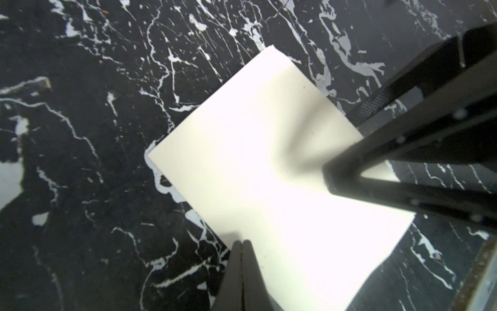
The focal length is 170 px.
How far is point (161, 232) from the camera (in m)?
0.092
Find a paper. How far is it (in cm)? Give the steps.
Position in the image: (244, 156)
Edges: (210, 96), (369, 274)
Span in the image = sqrt((369 - 210)**2 + (274 - 96)**2) = 239 px
True span ~ 15.2 cm
Depth = focal length * true span / span in the image = 170 * 15.2 / 239 = 10.8 cm
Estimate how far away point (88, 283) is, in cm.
8.1
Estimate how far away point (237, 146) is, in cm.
10.9
